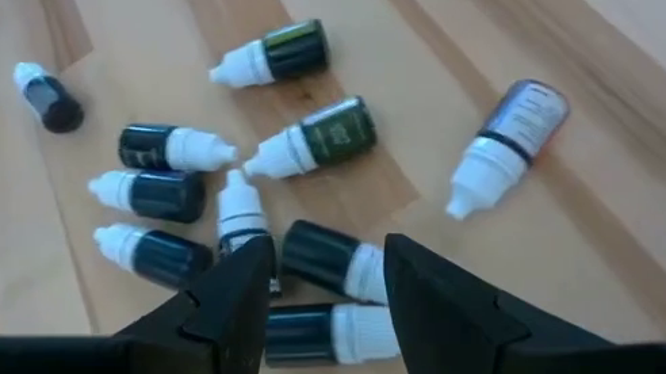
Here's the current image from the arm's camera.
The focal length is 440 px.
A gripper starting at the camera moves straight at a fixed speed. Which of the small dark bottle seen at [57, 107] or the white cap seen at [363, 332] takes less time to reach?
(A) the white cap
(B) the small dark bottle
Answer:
A
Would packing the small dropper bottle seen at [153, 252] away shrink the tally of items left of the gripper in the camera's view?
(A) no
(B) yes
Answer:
B
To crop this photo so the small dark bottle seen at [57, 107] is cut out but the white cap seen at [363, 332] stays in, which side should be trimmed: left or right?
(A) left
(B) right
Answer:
A
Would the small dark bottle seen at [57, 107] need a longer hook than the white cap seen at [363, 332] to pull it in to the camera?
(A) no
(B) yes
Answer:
B
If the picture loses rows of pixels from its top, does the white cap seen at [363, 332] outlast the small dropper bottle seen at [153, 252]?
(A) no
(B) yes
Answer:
B
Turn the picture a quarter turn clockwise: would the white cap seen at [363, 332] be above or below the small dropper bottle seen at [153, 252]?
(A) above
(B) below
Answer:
B
